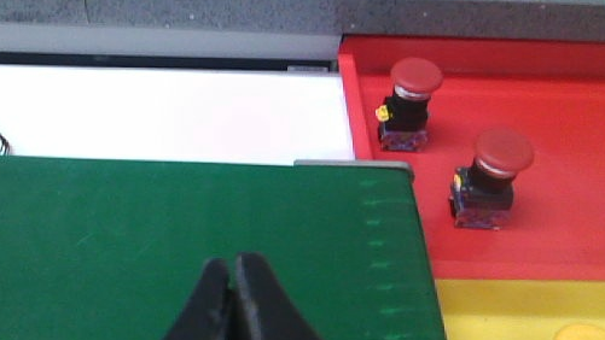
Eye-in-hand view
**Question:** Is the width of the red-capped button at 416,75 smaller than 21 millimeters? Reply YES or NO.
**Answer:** NO.

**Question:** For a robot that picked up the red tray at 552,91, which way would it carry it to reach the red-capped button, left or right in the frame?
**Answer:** left

